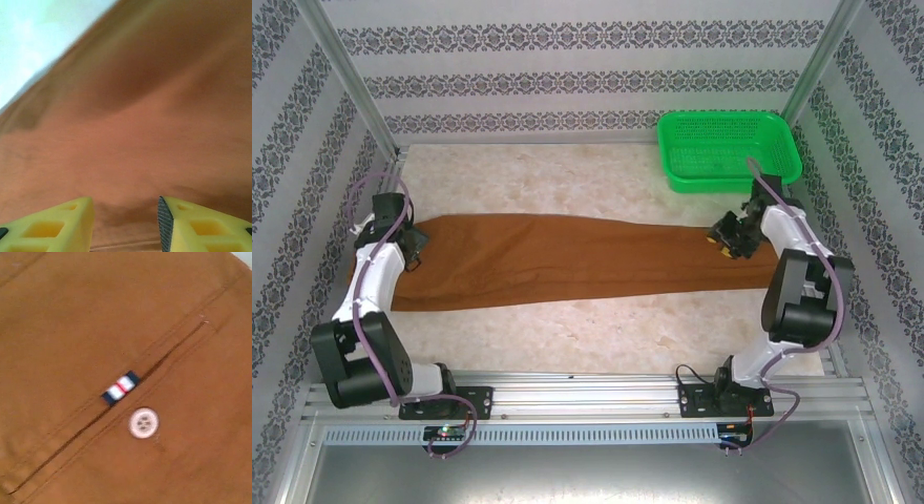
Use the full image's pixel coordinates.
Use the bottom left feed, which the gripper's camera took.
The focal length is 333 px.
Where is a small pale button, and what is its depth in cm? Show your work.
Location: (142, 423)
Endpoints: (143, 407), (143, 438)
Apparent size = 438 - 407 = 31 px
True size ≈ 1.5 cm
Distance = focal length × true size / apparent size = 333 × 1.5 / 31 = 16.1 cm
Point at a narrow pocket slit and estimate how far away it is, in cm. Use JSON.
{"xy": [66, 445], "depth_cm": 14.9}
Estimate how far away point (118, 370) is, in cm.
15.9
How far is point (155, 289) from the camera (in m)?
0.169
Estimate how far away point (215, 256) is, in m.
0.186
